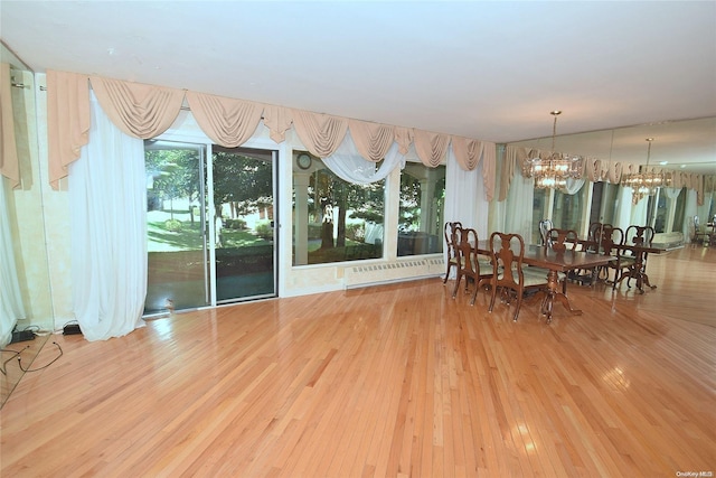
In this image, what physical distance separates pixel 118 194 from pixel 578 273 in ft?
21.4

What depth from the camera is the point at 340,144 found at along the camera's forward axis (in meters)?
4.68

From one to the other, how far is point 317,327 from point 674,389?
3028 mm

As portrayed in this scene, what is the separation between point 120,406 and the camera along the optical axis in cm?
218

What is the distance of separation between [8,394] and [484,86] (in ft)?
14.9

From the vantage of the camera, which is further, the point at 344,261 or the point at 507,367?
the point at 344,261

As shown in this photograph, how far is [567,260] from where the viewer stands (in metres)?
3.91

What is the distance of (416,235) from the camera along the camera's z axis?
19.5 feet

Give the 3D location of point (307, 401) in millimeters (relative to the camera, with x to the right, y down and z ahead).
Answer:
(-348, 1108, 2266)

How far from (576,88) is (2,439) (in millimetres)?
5004

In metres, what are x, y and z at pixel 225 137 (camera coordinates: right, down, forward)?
(-1.47, -1.13, 3.69)

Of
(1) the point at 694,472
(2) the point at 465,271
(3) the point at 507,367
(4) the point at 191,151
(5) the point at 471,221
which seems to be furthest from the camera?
(5) the point at 471,221

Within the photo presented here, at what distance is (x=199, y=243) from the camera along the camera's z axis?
4.00 meters

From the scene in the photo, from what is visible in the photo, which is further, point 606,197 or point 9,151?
point 606,197

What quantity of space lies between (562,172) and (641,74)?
1.37m

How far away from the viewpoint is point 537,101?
3.57m

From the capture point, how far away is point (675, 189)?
4340 mm

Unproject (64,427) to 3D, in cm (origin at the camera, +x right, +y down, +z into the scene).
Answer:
(-176, 112, 199)

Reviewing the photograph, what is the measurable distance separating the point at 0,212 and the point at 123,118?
1252mm

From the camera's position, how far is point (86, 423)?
2.02 meters

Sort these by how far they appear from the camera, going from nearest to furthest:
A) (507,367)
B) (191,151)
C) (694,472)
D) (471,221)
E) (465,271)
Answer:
1. (694,472)
2. (507,367)
3. (191,151)
4. (465,271)
5. (471,221)

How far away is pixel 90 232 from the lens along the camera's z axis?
321 cm

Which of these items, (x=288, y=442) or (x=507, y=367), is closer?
(x=288, y=442)
